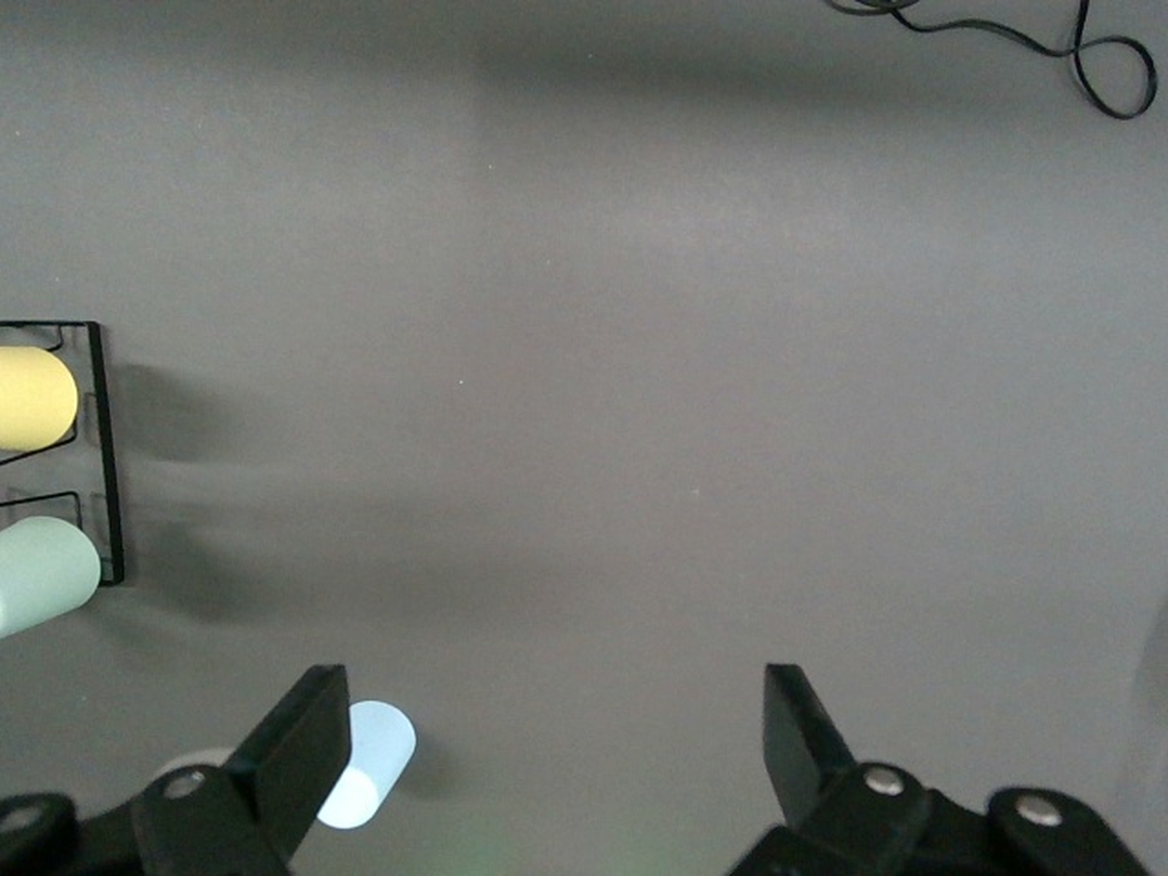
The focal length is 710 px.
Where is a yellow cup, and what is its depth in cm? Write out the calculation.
Pixel: (33, 398)
Endpoints: (40, 347), (40, 449)
Apparent size = 449 - 347 = 102 px
Physical size ~ 7.3 cm
Depth = focal length * physical size / apparent size = 710 * 7.3 / 102 = 50.8 cm
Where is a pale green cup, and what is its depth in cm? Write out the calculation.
Pixel: (44, 573)
Endpoints: (51, 517), (51, 619)
Apparent size = 619 - 517 = 102 px
Physical size ~ 7.6 cm
Depth = focal length * physical size / apparent size = 710 * 7.6 / 102 = 52.9 cm
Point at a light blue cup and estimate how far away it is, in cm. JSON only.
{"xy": [365, 761], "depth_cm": 56.7}
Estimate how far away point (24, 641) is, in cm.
62.4
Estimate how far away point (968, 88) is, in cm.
53.8
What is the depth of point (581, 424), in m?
0.587
